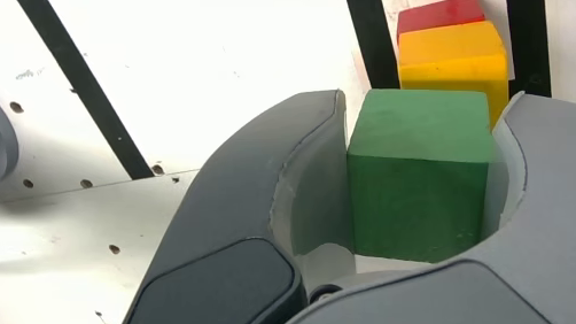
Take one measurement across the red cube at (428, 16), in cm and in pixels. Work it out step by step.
Physical span ≈ 4.0 cm
Edge pixels: (398, 22), (481, 6)
Span in pixels = √((481 - 398)² + (22 - 6)²) = 85 px
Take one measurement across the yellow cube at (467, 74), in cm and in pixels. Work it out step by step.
Physical span ≈ 3.8 cm
Edge pixels: (400, 78), (506, 73)
Span in pixels = √((506 - 400)² + (78 - 73)²) = 106 px
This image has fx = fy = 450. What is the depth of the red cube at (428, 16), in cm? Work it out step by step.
Depth = focal length × physical span / span in pixels = 450 × 4.0 / 85 = 21.2 cm
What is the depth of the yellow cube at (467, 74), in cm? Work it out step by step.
Depth = focal length × physical span / span in pixels = 450 × 3.8 / 106 = 16.1 cm
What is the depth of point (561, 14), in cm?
22.6
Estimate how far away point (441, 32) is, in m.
0.19
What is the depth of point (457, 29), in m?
0.18
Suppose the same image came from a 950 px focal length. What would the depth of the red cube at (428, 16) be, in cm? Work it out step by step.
Depth = focal length × physical span / span in pixels = 950 × 4.0 / 85 = 44.7 cm
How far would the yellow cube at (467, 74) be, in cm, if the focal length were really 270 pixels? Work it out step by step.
Depth = focal length × physical span / span in pixels = 270 × 3.8 / 106 = 9.7 cm
